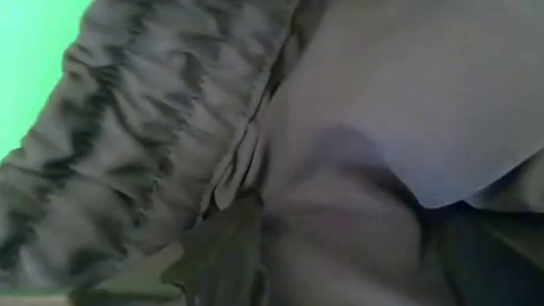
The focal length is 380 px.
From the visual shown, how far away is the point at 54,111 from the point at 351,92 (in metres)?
0.079

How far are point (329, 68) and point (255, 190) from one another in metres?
0.039

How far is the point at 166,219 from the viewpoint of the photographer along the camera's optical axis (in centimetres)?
11.0

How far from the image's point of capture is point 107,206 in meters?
0.108

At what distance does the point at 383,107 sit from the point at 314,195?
0.098 feet

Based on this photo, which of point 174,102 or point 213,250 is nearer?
point 213,250

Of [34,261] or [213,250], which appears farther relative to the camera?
[34,261]

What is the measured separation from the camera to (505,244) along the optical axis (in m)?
0.069

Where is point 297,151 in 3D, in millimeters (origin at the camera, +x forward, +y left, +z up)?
(101, -7, 0)

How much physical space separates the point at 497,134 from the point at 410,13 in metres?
0.035

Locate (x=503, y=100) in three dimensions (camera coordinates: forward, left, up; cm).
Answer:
(8.1, -5.3, 1.2)

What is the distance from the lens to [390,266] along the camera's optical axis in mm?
98

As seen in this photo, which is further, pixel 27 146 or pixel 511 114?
pixel 27 146

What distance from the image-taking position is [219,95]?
106 mm

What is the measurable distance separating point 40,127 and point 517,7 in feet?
0.401

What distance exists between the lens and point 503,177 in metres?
0.086

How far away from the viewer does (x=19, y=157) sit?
10.9cm

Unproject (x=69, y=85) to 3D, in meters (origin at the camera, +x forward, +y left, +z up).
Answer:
(0.107, 0.054, 0.018)

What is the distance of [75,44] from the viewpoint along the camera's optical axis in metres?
0.107

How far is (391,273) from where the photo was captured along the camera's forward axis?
0.098m

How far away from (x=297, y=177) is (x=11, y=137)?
8.1 centimetres
